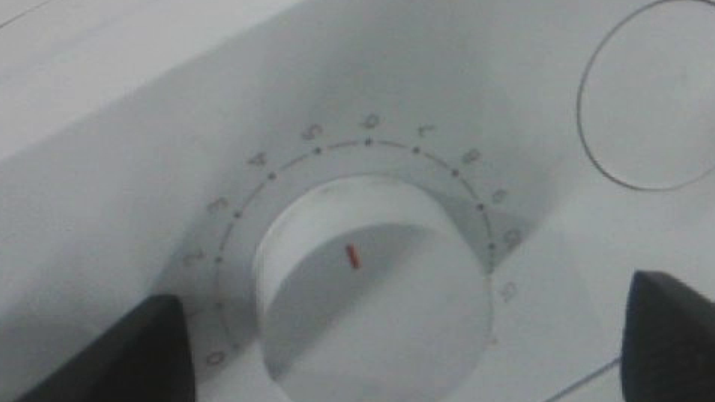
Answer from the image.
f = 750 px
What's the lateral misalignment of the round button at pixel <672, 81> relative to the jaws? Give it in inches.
2.0 to the right
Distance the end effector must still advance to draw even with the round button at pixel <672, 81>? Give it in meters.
0.024
